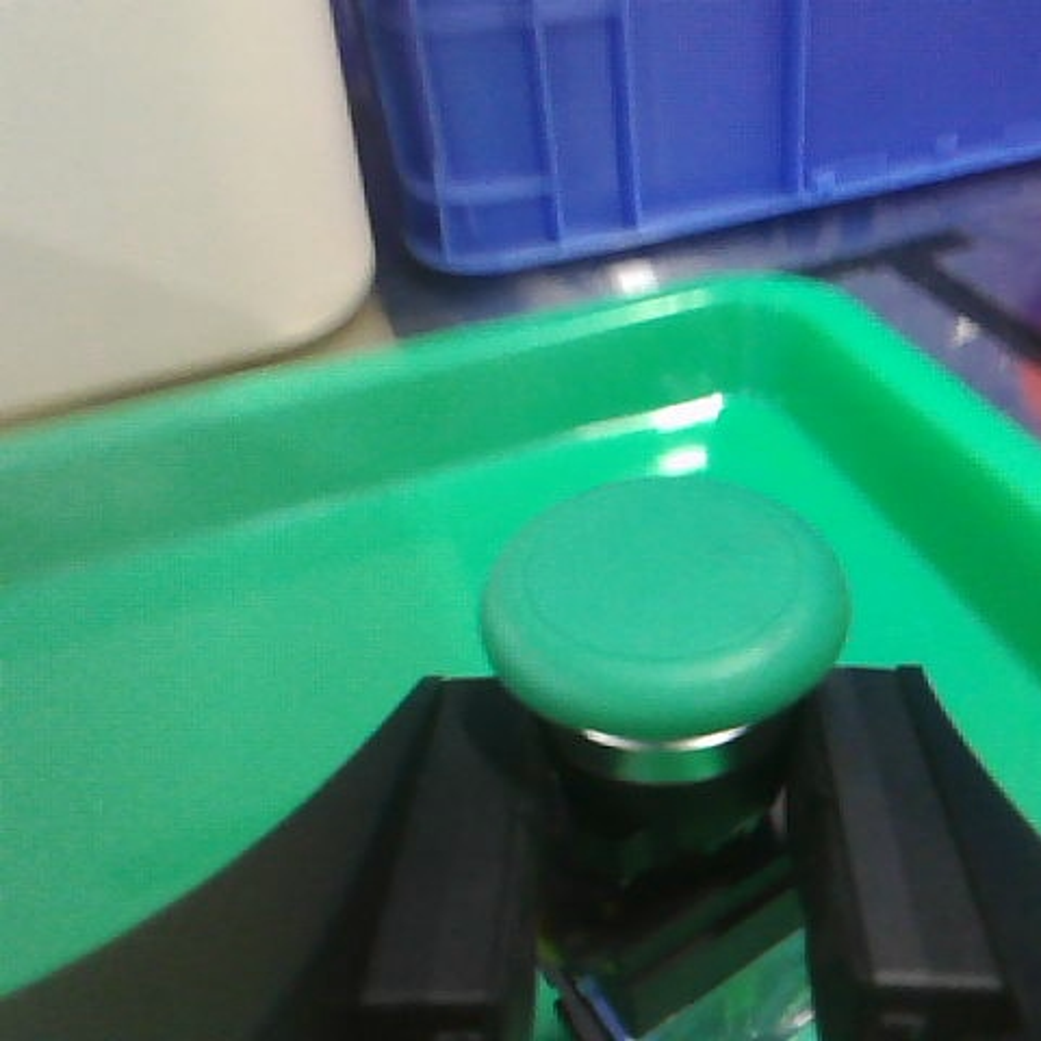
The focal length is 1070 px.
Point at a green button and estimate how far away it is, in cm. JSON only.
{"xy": [666, 608], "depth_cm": 10.2}
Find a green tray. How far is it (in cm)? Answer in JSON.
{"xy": [243, 558], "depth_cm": 26.1}
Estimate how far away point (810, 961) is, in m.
0.093
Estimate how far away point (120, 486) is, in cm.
25.8
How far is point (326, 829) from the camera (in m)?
0.088
